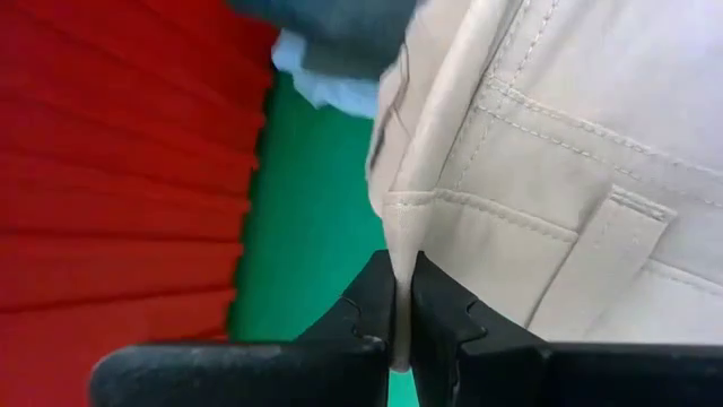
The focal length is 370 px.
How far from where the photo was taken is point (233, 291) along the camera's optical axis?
26.0cm

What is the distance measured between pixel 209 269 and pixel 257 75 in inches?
5.32

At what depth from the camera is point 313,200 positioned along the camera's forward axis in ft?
0.841

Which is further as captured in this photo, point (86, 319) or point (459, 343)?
point (86, 319)

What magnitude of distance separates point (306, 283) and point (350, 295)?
0.183m

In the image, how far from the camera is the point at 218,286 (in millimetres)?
246

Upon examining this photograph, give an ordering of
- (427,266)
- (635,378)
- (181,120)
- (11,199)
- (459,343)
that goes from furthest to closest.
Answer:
(181,120) > (11,199) > (427,266) > (459,343) > (635,378)

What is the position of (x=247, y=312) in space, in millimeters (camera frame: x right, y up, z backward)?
(-87, -78, -271)

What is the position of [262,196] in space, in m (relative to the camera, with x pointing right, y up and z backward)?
(-0.077, 0.009, -0.276)

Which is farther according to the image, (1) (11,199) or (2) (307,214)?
(2) (307,214)

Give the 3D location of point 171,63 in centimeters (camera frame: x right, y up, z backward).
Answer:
(-10.3, 7.7, -19.4)

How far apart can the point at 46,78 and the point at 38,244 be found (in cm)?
6.8

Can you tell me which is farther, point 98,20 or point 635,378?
point 98,20

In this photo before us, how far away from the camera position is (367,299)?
0.242 ft

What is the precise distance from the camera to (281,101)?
278mm

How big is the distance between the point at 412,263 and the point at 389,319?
0.029 meters

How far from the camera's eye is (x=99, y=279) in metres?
0.173

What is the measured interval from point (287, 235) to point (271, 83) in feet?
0.369

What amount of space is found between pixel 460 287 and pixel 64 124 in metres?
0.173

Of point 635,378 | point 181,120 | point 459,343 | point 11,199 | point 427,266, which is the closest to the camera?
point 635,378

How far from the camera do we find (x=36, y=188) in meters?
0.146

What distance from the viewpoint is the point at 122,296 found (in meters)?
0.184

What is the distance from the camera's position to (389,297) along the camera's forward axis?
0.075m
